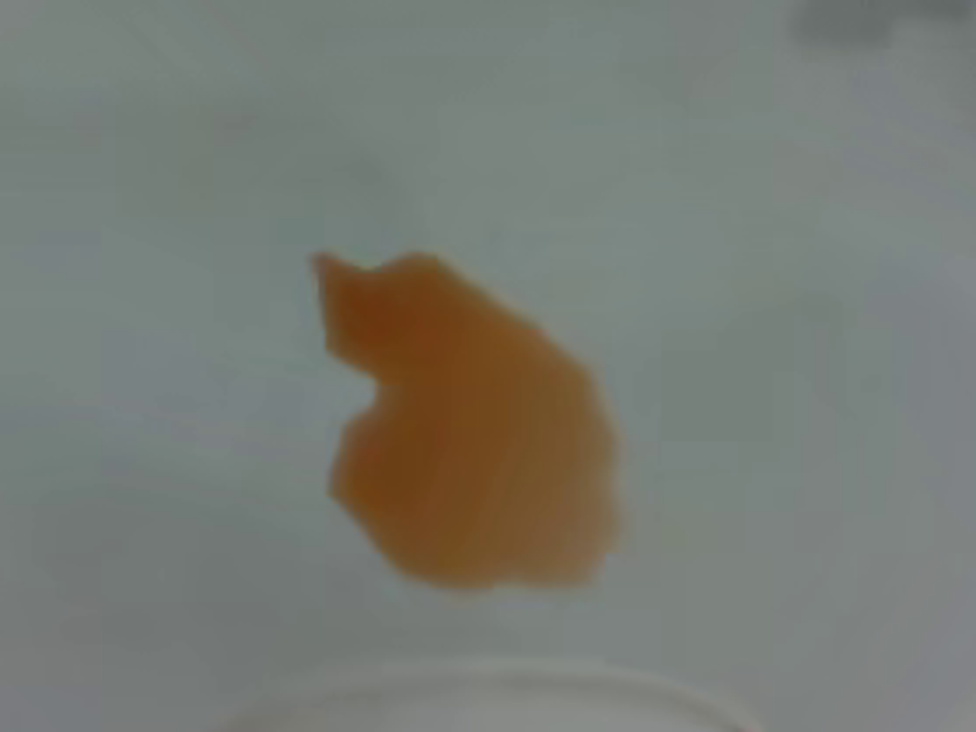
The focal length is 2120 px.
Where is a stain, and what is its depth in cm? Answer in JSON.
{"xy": [477, 464], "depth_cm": 34.8}
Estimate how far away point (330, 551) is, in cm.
33.4
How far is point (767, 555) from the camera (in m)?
0.346
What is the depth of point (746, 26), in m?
0.419
